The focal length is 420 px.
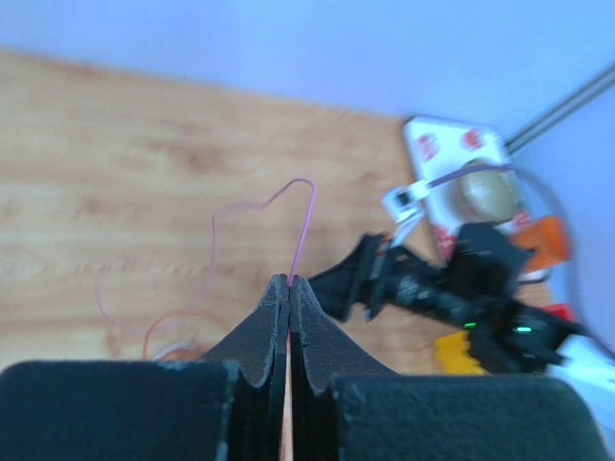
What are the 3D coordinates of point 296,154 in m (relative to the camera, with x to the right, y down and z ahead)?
(-0.020, -0.127, 0.700)

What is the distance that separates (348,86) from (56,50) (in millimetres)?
463

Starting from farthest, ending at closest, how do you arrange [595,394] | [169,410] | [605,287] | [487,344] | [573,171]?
1. [573,171]
2. [605,287]
3. [487,344]
4. [595,394]
5. [169,410]

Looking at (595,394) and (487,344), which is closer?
(595,394)

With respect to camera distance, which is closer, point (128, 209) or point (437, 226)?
point (128, 209)

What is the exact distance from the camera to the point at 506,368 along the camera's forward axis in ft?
1.270

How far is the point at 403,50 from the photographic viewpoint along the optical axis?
683 mm

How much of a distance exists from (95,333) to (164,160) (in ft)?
0.845

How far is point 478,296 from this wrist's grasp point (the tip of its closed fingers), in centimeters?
32.7

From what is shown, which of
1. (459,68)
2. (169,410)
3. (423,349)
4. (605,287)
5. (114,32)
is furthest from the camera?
(605,287)

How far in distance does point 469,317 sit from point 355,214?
0.302 meters

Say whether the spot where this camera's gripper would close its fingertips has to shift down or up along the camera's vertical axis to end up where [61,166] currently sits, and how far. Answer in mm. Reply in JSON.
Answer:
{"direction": "up", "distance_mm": 104}

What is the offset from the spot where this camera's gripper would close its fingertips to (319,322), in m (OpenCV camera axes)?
(0.009, 0.001, -0.051)

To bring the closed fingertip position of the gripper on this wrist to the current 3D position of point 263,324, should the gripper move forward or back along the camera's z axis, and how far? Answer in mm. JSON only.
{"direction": "back", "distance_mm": 53}

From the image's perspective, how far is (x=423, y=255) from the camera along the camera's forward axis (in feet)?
2.377

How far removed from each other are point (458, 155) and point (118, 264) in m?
0.679

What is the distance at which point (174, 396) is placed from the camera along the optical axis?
31 mm

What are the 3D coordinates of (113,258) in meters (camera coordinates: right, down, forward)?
(-0.246, 0.036, 0.514)

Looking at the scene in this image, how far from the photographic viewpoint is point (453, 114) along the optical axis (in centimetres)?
87.2

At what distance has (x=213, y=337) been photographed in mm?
526

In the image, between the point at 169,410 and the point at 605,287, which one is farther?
the point at 605,287

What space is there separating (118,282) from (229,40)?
1.255 feet

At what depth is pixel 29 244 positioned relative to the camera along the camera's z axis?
18.91 inches

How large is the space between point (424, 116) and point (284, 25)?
38.2 cm

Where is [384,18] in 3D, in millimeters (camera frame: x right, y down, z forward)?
(112, -313, 619)

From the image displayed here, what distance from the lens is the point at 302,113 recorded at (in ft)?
2.436

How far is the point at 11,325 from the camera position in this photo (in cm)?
44.1
